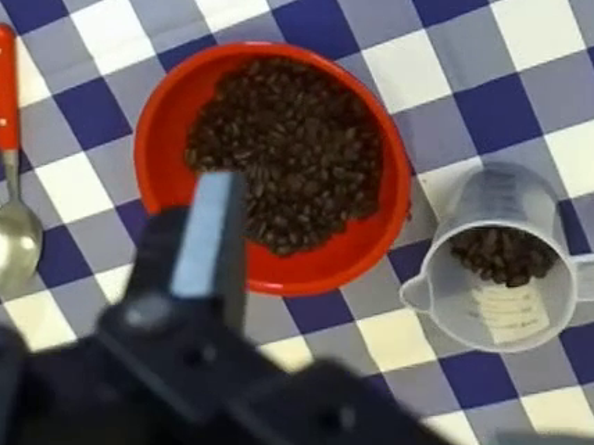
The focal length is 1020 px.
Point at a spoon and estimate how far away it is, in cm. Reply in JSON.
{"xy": [15, 230], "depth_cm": 69.2}
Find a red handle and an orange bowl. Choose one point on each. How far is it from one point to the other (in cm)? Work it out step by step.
Red handle: pixel (3, 57), depth ≈ 64.6 cm
Orange bowl: pixel (311, 272), depth ≈ 61.0 cm
Gap across the image ≈ 23.5 cm
Depth gap = 64.6 - 61.0 = 3.6 cm
Total distance = sqrt(gap across the image^2 + depth gap^2) = sqrt(23.5^2 + 3.6^2) = 23.8 cm
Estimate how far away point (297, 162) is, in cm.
61.7
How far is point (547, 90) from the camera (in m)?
0.58
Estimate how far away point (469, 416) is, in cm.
68.2
